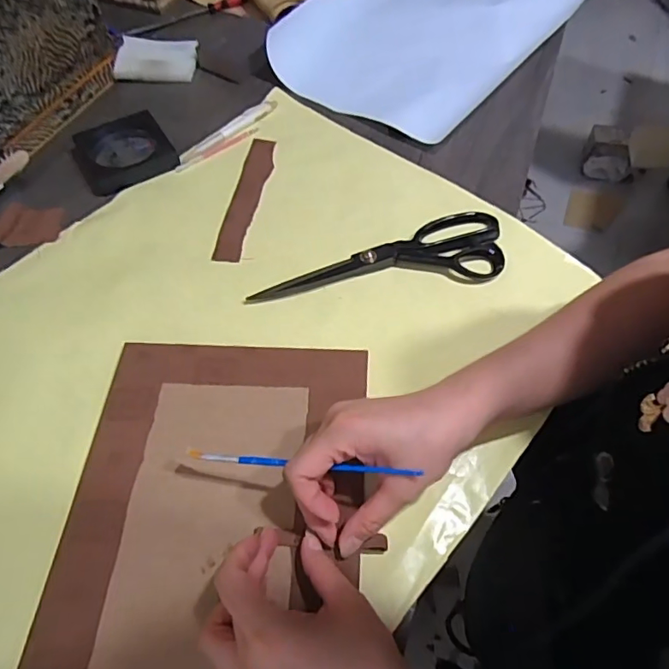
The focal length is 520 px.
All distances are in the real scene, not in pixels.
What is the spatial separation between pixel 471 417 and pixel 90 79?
0.606 meters

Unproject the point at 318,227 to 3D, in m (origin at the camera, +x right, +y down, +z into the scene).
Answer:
(-0.015, -0.107, 0.530)

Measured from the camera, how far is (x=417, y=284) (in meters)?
0.484

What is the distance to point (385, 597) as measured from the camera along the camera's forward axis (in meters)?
0.339

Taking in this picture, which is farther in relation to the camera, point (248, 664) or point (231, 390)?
point (231, 390)

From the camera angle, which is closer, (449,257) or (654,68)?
(449,257)

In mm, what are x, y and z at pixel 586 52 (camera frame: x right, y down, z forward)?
(899, -1002, 1843)

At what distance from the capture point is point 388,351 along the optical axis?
1.465 feet

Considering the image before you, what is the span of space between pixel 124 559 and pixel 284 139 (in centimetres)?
45.9

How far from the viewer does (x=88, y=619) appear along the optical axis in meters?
0.334

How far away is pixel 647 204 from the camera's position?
1456 millimetres

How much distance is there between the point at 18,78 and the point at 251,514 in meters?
0.519

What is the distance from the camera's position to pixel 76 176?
588 mm

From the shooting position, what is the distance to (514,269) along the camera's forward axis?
1.591 ft

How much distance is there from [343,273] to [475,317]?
127mm

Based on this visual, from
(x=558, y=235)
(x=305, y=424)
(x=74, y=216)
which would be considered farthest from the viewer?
(x=558, y=235)

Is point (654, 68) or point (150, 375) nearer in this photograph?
point (150, 375)

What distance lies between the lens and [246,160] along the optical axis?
587mm

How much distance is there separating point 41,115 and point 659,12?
226.7 centimetres

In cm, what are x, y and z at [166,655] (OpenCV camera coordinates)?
(-10.4, 20.1, 32.5)

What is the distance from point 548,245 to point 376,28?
406 millimetres

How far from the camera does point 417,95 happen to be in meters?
0.627

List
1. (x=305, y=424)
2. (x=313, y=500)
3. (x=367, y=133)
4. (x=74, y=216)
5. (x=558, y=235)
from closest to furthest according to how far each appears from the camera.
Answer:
(x=313, y=500) → (x=305, y=424) → (x=74, y=216) → (x=367, y=133) → (x=558, y=235)
